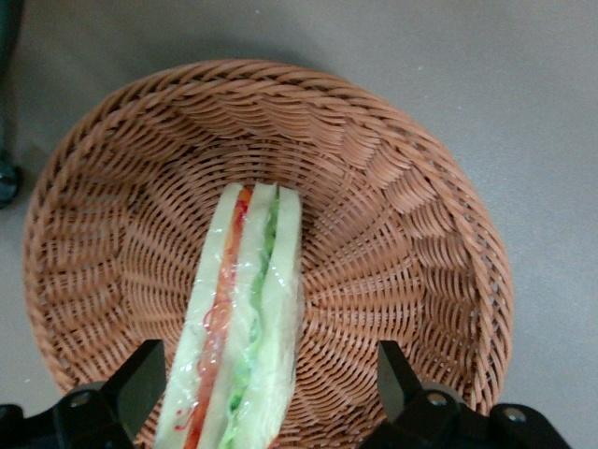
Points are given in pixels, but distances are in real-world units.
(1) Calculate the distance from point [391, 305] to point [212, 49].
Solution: 20.0 cm
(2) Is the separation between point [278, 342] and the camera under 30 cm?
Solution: yes
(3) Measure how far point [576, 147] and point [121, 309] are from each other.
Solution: 32.1 cm
